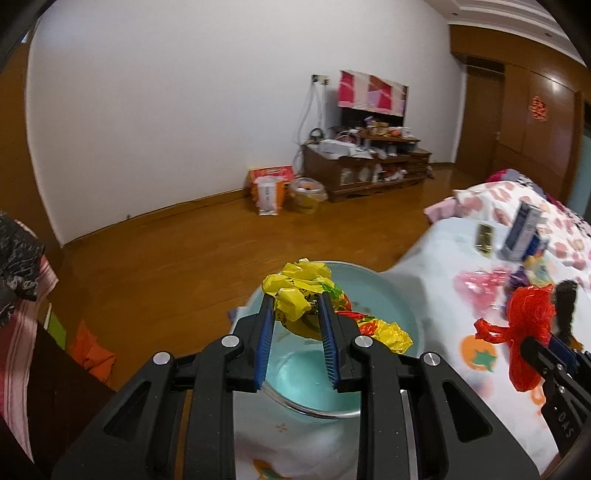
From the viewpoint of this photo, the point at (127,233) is 1.4m away.
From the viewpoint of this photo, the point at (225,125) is 1.5m away.
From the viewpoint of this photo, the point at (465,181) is 2.9m away.
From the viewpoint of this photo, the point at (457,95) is 2.6m away.
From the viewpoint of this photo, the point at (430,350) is 0.2m away.
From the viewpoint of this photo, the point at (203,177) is 1.7m away.
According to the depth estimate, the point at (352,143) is 1.7m from the camera.
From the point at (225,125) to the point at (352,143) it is 1.0m.
